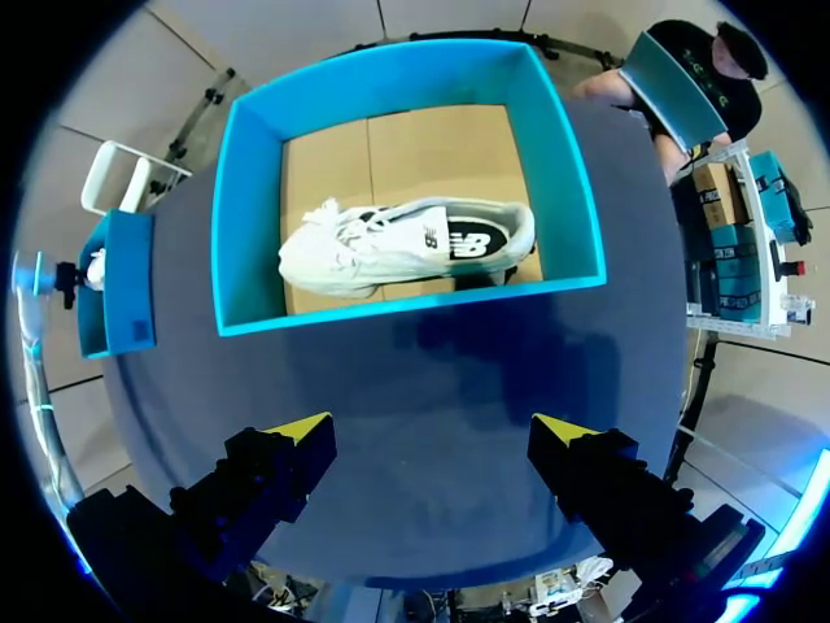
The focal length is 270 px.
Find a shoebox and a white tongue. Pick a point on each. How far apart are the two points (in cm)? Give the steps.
Shoebox: pixel (528, 100), depth: about 24.3 cm
White tongue: pixel (422, 232), depth: about 24.3 cm
Gap in the image plane: about 23.1 cm
Depth gap = 24.3 - 24.3 = 0.0 cm
Distance = sqrt(gap in the image plane^2 + depth gap^2) = sqrt(23.1^2 + 0.0^2) = 23.1 cm
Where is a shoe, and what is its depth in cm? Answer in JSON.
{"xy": [350, 252], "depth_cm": 24.7}
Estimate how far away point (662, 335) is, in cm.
34.5
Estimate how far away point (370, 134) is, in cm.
32.4
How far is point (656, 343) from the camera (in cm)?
34.6
